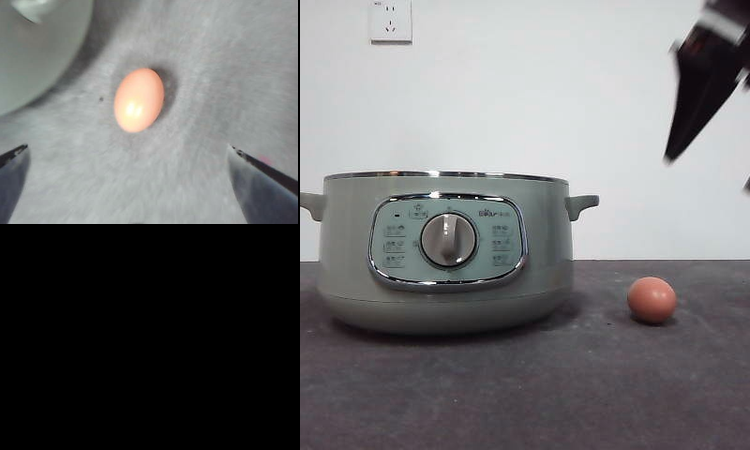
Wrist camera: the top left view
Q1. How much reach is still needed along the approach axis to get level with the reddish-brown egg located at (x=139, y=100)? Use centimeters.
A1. 12.0 cm

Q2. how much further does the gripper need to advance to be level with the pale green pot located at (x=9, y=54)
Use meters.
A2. 0.105 m

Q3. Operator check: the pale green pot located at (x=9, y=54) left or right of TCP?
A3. left

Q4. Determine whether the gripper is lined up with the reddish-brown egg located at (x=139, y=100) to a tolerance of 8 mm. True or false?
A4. false

